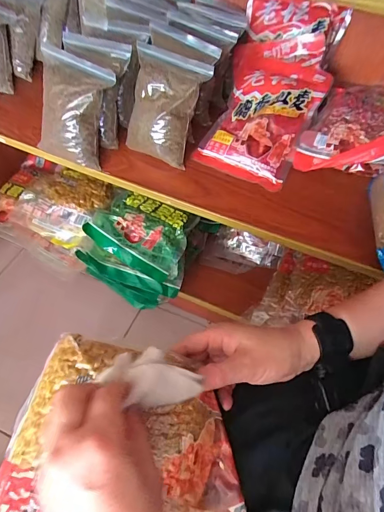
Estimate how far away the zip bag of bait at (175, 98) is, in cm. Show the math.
Edges: (177, 54), (146, 155)
Real size ≈ 17.9 cm
Size in pixels = √((177 − 146)² + (155 − 54)²) = 106 px
Focal length ≈ 340 px
Distance = focal length × real size ÷ size in pixels = 340 × 17.9 ÷ 106 = 57.4 cm
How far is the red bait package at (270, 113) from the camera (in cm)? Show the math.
Edges: (320, 35), (258, 185)
Real size ≈ 29.6 cm
Size in pixels = √((320 − 258)² + (185 − 35)²) = 162 px
Distance = focal length × real size ÷ size in pixels = 340 × 29.6 ÷ 162 = 62.1 cm
